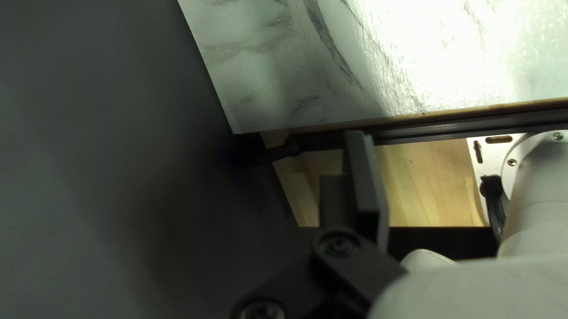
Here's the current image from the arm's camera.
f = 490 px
Input: What's the as-the-crow-flies distance from the surface at (532, 37) to the surface at (37, 99)?
Output: 48.4 centimetres
Input: What's the as-the-crow-flies distance from the surface at (112, 106) to the surface at (200, 14)?
Output: 17.4 centimetres
Input: What's the as-the-crow-flies distance from the surface at (89, 58) to the surface at (486, 185)?
Output: 47.0 centimetres
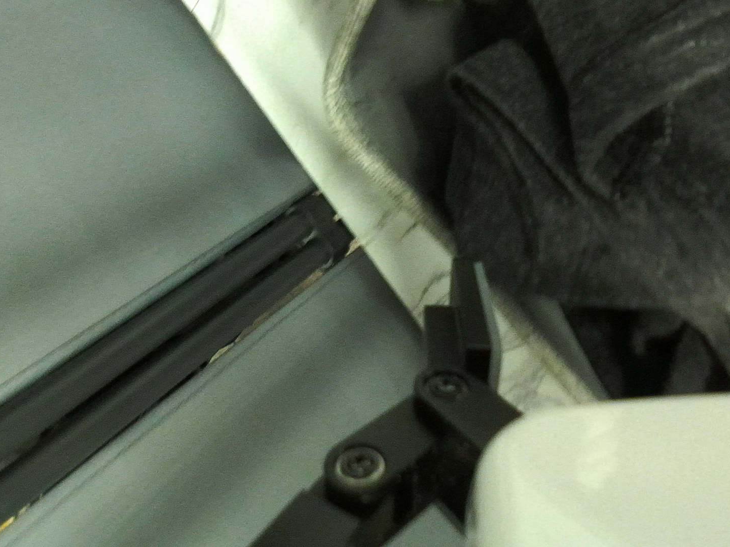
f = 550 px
Input: What's the as-the-crow-flies distance from the surface at (82, 100) to the surface at (673, 171)?
Output: 31.4 centimetres
Input: What's the as-the-crow-flies distance from the surface at (175, 151) to the surface at (529, 500)?
Output: 33.5 centimetres
Input: What's the as-the-crow-flies distance from the surface at (372, 453) to the surface at (634, 115)?
Output: 12.9 centimetres
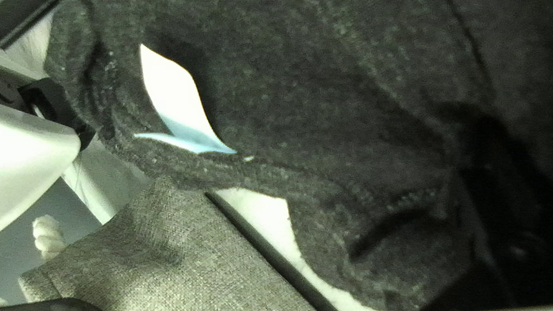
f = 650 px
Input: What's the as-the-crow-flies distance from the surface at (371, 205) to the surface at (437, 198)?
Output: 1.6 centimetres
Input: What's the as-the-crow-flies distance from the surface at (395, 156) to the surface at (120, 299)?
Output: 26.7 centimetres
Input: What's the as-the-crow-flies distance from the surface at (510, 212) to the surface at (49, 204)?
Output: 66.0 centimetres
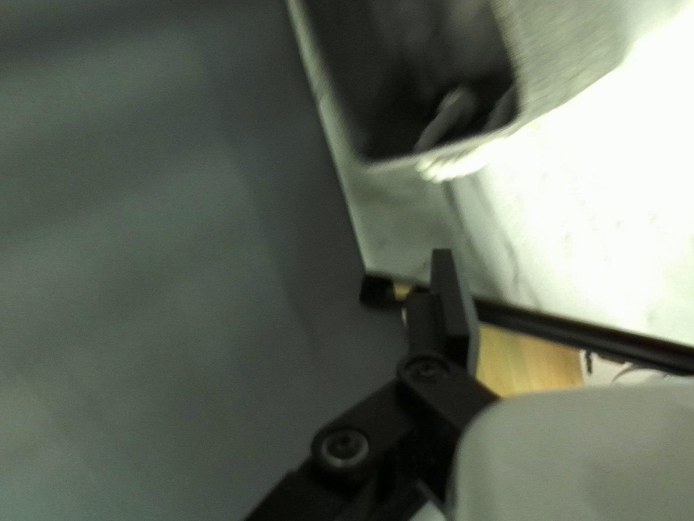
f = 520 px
Input: What's the as-the-crow-flies distance from the surface at (629, 81) to the surface at (323, 32)?
Output: 24.6 centimetres
Input: What's the as-the-crow-flies distance from the surface at (480, 289) to the surface at (266, 233)?
Output: 27.0 centimetres
Input: What's the as-the-crow-flies distance from the surface at (196, 180) to the surface at (114, 112)?
Output: 10.2 centimetres
